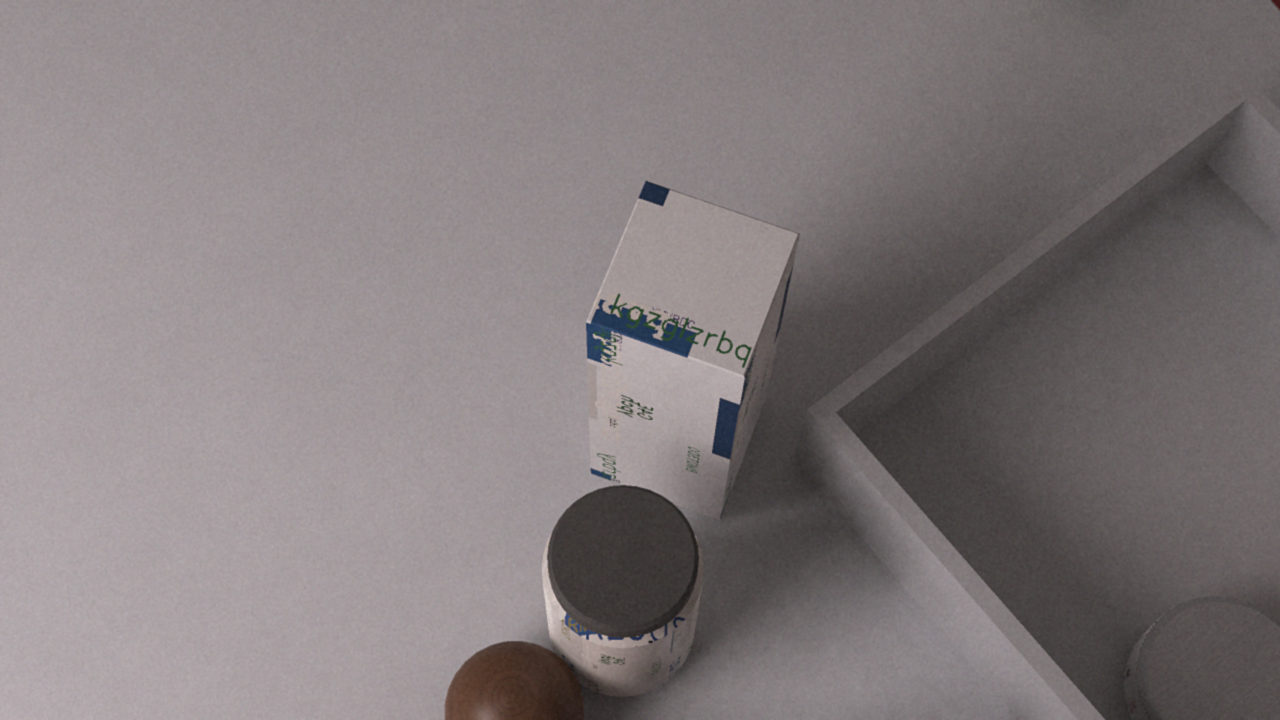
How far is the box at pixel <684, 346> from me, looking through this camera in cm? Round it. The box at pixel <684, 346> lies at roughly 82 centimeters from the camera.
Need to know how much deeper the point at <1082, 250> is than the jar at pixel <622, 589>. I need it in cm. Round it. The range offset of the point at <1082, 250> beyond the jar at pixel <622, 589> is 18 centimeters.
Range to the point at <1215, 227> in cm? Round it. From where the picture was taken, the point at <1215, 227> is about 107 centimeters away.
